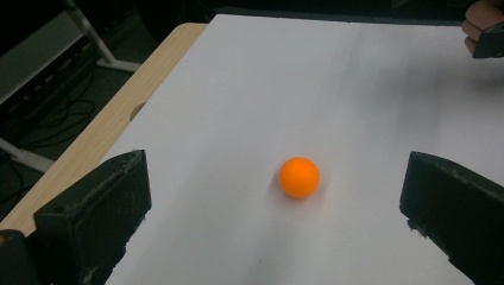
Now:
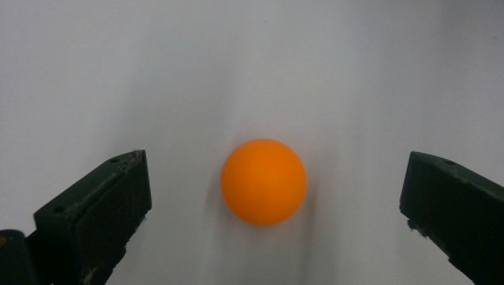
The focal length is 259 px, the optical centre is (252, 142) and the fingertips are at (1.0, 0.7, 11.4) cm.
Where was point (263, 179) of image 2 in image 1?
[297, 174]
